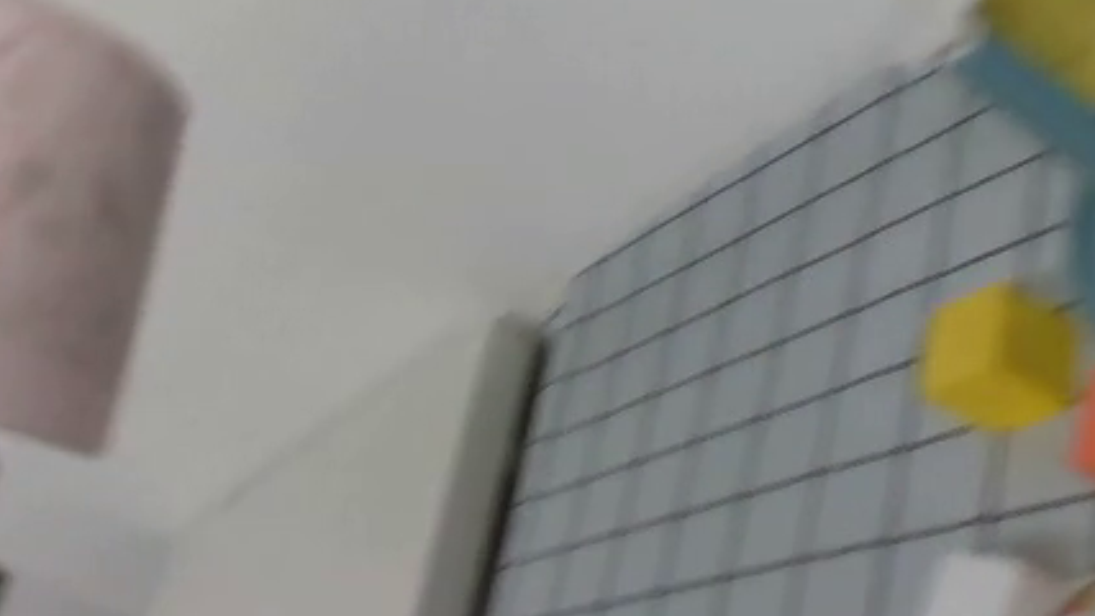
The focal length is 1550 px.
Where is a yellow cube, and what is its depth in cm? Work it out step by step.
Pixel: (996, 368)
Edge pixels: (998, 286), (998, 429)
Apparent span = 429 − 286 = 143 px
Actual span ≈ 5.0 cm
Depth = focal length × actual span / apparent span = 1550 × 5.0 / 143 = 54.2 cm
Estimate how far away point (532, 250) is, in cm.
97.8
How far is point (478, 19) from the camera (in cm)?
80.4
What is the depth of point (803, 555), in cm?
63.3
